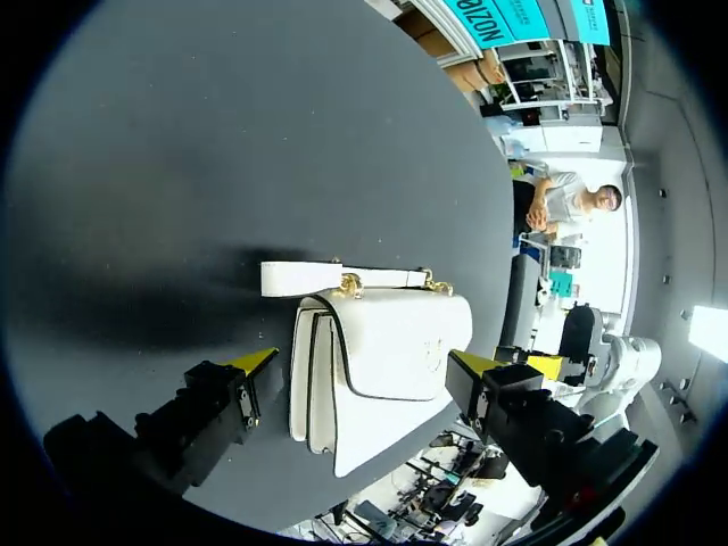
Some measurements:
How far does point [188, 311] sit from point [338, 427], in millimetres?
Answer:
113 mm
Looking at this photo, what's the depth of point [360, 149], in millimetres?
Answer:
190 mm
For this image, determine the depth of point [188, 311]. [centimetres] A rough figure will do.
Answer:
11 cm
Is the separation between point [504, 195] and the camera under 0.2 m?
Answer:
no
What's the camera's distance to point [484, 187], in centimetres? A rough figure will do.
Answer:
41 cm
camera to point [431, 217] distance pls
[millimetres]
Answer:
277 mm
